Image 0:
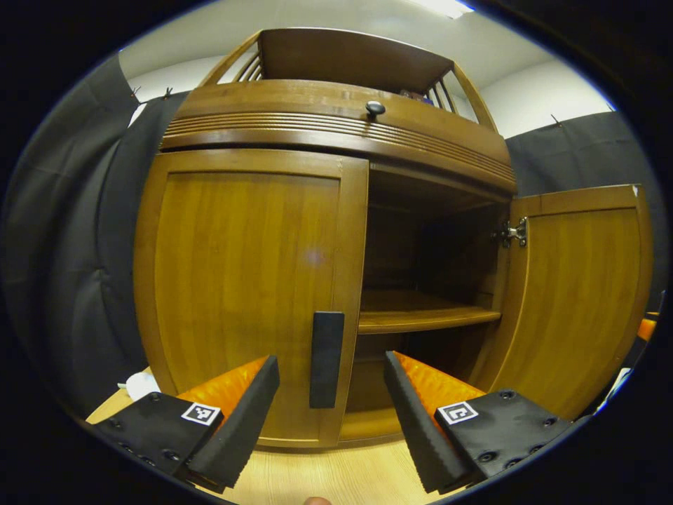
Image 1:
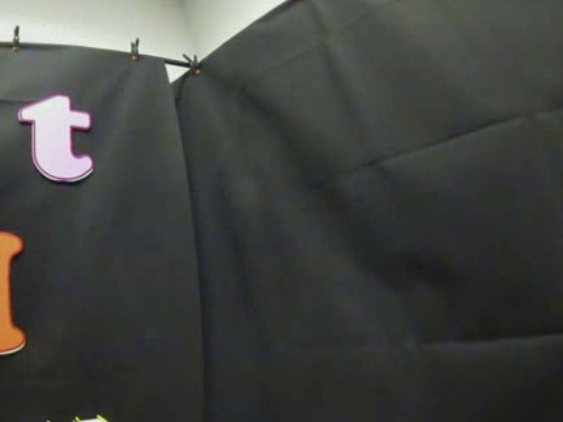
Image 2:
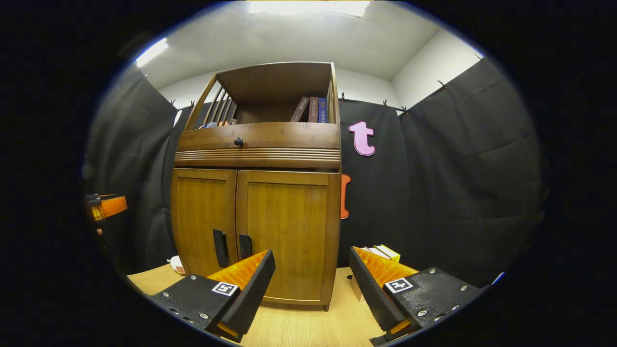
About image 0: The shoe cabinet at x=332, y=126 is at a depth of 232 millimeters.
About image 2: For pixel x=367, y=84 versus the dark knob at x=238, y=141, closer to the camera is the dark knob at x=238, y=141.
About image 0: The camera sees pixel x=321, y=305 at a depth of 240 millimeters.
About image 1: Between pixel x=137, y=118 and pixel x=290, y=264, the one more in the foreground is pixel x=290, y=264.
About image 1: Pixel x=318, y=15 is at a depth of 973 millimeters.
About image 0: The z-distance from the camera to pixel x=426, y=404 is 75 millimeters.
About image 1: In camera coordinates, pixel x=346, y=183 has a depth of 867 millimeters.
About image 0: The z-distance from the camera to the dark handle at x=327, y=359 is 209 millimeters.
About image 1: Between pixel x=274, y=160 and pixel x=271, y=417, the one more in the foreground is pixel x=271, y=417.
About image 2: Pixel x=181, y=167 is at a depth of 384 millimeters.
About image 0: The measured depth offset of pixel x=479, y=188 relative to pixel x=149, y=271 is 78 millimeters.
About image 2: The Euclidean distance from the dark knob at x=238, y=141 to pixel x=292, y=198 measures 227 millimeters.
